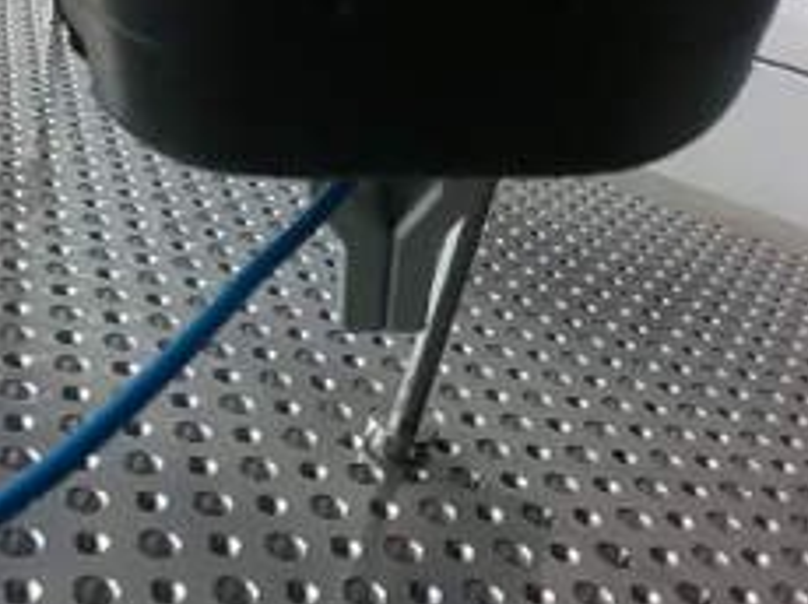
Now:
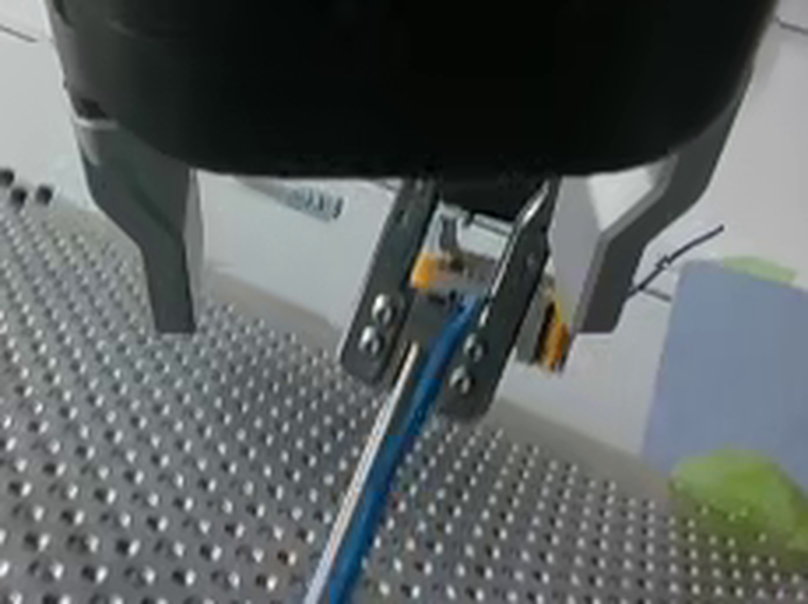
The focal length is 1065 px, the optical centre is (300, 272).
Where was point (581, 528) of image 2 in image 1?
[757, 298]
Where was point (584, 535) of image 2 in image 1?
[759, 305]
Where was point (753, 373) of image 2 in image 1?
out of view
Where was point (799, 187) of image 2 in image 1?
out of view
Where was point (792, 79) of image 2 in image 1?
out of view
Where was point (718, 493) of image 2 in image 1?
out of view
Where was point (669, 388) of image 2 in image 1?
out of view
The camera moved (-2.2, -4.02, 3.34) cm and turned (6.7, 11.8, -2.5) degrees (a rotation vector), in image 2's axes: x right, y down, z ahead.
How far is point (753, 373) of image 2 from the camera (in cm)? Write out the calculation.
In image 1: out of view, so can't triangulate
Depth ≈ 82.8 cm
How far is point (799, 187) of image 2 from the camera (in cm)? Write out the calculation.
In image 1: out of view, so can't triangulate
Depth ≈ 116.8 cm
